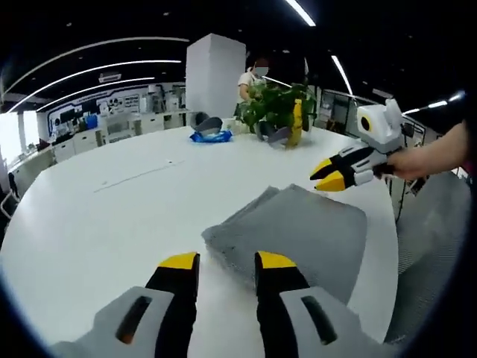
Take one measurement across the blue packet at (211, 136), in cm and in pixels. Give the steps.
Physical span ≈ 18.2 cm
Opposite edges: (189, 137), (232, 136)
Span in pixels = √((232 − 189)² + (137 − 136)²) = 43 px
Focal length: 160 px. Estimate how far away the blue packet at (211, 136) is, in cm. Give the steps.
Depth = focal length × physical span ÷ span in pixels = 160 × 18.2 ÷ 43 = 67.7 cm
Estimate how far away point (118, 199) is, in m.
0.26
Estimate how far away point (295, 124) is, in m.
0.61
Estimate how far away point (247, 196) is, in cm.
29.8
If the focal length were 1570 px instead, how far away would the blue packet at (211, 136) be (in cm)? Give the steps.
Depth = focal length × physical span ÷ span in pixels = 1570 × 18.2 ÷ 43 = 664.5 cm
